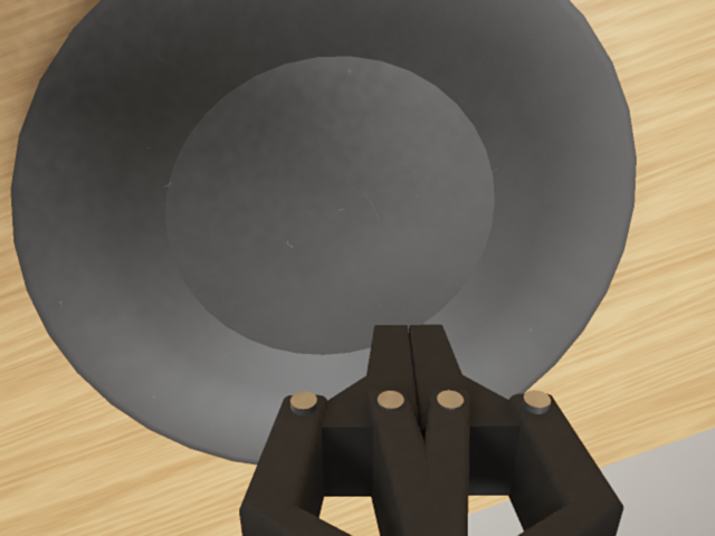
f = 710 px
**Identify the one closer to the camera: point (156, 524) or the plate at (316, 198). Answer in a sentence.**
In the comparison between point (156, 524) and the plate at (316, 198), the closer to the camera is the plate at (316, 198).

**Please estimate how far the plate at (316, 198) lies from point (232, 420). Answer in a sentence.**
In the real scene, the plate at (316, 198) and point (232, 420) are separated by 94 millimeters, point to point.

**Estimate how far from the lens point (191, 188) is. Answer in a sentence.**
Looking through the camera, point (191, 188) is about 236 millimeters away.

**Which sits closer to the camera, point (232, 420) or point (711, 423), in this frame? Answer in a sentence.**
In this photo, of point (232, 420) and point (711, 423), the one closer to the camera is point (232, 420).

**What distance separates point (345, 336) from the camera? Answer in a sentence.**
Point (345, 336) sits 277 millimeters from the camera.

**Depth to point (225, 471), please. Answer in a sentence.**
The estimated depth of point (225, 471) from the camera is 309 millimeters.

